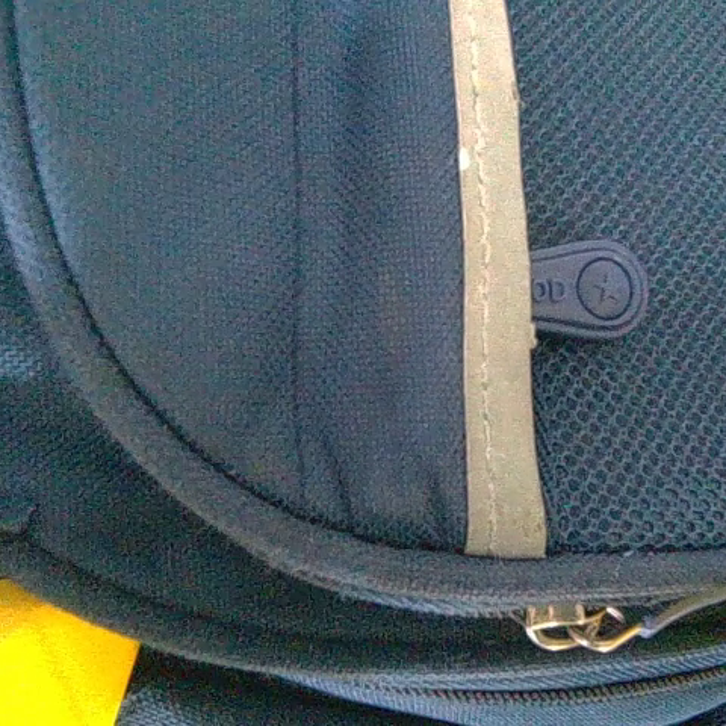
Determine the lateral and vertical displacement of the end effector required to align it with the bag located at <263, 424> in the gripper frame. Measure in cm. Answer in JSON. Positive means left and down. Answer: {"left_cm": 3, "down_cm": -3}
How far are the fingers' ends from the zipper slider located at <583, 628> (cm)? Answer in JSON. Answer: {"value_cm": 2}
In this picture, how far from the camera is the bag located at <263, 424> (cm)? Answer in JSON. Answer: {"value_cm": 9}
